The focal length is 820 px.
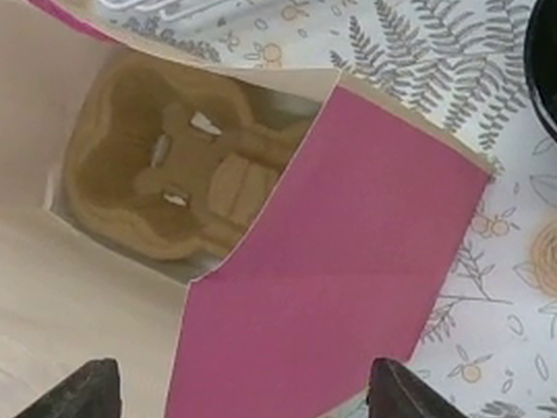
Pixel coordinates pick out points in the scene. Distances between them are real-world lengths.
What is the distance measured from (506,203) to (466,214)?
0.102 ft

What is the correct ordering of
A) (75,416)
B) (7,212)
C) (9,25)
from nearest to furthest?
(75,416), (9,25), (7,212)

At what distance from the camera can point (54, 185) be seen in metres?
0.452

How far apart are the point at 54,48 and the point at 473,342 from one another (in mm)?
258

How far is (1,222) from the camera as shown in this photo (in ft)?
1.256

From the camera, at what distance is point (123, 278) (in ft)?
1.277

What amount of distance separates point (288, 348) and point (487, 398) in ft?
0.705

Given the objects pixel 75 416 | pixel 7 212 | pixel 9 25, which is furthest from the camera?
pixel 7 212

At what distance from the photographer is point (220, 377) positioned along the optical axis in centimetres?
19.7

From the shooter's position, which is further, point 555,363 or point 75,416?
point 555,363

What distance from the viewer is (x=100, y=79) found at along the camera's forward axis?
17.82 inches

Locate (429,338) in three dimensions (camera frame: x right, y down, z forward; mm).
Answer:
(79, 68, 426)

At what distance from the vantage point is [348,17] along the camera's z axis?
0.454 m

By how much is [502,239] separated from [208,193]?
156 mm

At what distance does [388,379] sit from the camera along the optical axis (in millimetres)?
134

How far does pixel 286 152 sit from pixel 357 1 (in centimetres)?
9.8

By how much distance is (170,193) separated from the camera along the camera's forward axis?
462mm

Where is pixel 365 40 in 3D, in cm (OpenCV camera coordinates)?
(4.6, -9.0, 45.0)

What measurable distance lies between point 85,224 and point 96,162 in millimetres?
35

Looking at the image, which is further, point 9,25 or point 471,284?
point 471,284

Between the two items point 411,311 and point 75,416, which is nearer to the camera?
point 75,416

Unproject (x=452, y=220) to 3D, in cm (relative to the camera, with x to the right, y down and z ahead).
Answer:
(7.9, 0.6, 37.4)

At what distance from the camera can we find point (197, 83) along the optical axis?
0.446 meters
